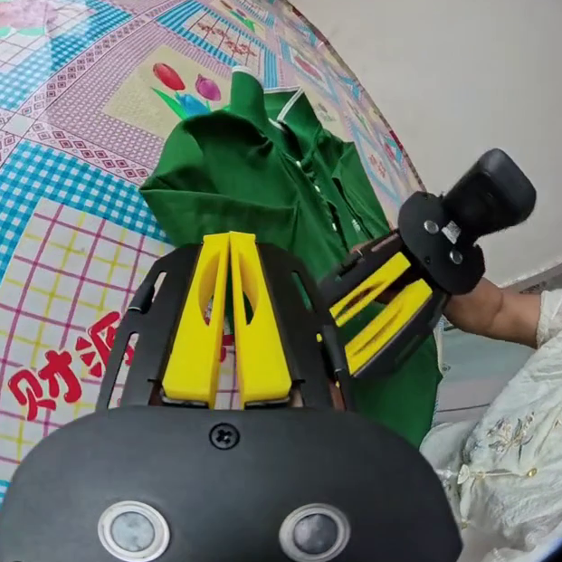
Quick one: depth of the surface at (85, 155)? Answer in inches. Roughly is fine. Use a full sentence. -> The distance from the camera to the surface at (85, 155) is 6 inches.
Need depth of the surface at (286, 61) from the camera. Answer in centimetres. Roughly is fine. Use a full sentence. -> The range from the camera to the surface at (286, 61) is 60 centimetres.
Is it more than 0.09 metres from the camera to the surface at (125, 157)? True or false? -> true
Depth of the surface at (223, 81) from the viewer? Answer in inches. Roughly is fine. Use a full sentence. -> The distance between the lens and the surface at (223, 81) is 13 inches.
